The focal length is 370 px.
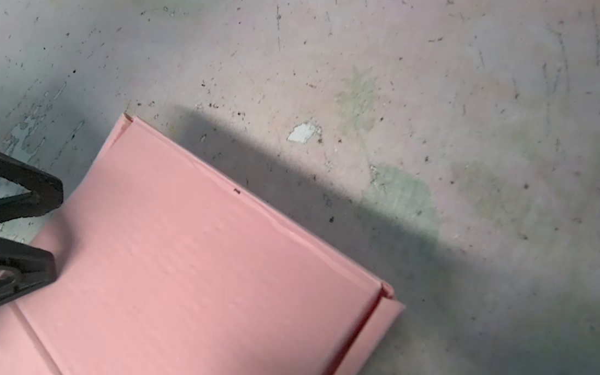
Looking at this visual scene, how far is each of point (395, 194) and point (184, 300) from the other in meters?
0.104

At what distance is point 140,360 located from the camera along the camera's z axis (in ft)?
0.411

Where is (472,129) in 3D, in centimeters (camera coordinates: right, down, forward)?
(7.2, -2.1, 18.1)

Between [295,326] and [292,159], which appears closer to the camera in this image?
[295,326]

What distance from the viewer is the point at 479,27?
0.197 meters

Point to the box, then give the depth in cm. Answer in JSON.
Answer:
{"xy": [187, 311], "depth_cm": 13.0}

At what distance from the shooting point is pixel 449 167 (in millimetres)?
177

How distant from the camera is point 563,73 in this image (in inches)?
7.05

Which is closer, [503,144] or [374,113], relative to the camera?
[503,144]

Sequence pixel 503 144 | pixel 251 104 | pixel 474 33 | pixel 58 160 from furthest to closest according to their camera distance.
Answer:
1. pixel 58 160
2. pixel 251 104
3. pixel 474 33
4. pixel 503 144

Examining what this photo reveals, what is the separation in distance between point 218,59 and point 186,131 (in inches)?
1.86

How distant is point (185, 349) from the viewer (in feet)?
0.407

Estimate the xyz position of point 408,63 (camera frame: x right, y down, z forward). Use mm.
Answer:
(49, -54, 201)

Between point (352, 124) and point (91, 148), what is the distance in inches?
7.16

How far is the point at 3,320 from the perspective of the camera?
0.147 m

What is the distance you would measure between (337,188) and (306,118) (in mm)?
42

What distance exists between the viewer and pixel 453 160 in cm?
17.8

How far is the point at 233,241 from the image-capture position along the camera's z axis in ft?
0.459
